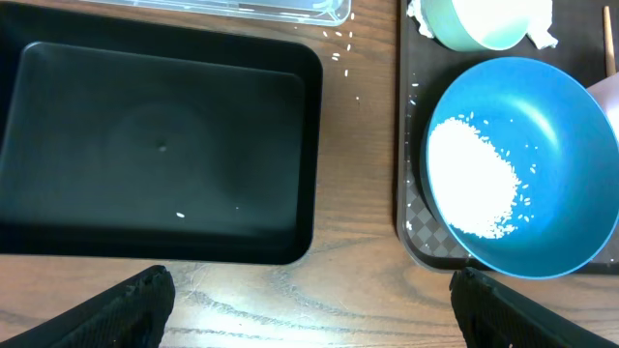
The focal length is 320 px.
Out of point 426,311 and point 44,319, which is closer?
point 44,319

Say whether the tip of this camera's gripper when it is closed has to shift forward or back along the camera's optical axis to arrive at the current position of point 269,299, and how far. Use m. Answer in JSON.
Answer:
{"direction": "forward", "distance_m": 0.179}

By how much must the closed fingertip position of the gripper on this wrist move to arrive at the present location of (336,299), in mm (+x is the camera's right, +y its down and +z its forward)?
(22, 79, 189)

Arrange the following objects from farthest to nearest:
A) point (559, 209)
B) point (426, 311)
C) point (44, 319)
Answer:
point (559, 209) > point (426, 311) > point (44, 319)

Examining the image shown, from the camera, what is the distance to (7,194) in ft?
0.81

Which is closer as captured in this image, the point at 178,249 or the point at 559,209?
the point at 178,249

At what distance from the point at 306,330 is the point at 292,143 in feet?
0.55

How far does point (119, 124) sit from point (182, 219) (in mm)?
99

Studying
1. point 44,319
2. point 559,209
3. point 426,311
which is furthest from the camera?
point 559,209

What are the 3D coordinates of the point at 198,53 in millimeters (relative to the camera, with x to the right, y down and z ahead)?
(-101, -108, 278)

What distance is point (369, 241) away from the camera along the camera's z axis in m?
0.30

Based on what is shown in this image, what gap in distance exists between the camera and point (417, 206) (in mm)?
305

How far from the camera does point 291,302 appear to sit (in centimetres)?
27.7

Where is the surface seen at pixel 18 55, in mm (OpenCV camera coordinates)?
(-245, -100, 260)

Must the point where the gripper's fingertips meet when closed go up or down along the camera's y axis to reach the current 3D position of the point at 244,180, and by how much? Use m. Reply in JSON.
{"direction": "up", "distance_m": 0.029}

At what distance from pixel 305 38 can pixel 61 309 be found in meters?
0.31

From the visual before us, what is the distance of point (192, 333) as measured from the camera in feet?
0.85

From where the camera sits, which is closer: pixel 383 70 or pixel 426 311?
pixel 426 311

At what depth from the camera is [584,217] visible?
30.1cm

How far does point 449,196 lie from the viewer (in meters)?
0.31

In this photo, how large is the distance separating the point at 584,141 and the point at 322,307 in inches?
12.03

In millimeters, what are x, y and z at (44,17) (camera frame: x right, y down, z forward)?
(-211, -124, 245)

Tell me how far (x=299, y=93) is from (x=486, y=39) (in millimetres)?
204

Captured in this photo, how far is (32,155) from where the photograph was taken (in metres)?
0.25

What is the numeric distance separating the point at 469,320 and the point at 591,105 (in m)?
0.33

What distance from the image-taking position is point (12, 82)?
0.26 meters

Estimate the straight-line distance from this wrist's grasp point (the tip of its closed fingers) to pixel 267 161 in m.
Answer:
0.20
